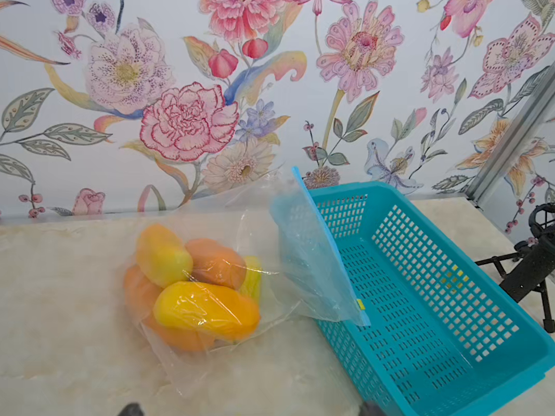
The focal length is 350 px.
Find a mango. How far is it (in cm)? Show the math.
Location: (162, 254)
Endpoints: (142, 270), (182, 243)
Span in pixels = sqrt((182 - 142)**2 + (270 - 243)**2) = 48 px
Real span ~ 5.7 cm
Depth = focal length * real span / span in pixels = 350 * 5.7 / 48 = 41.6 cm
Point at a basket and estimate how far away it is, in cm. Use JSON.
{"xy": [450, 352], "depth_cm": 52.0}
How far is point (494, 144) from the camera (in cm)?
84.0
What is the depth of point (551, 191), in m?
0.775
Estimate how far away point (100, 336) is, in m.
0.448
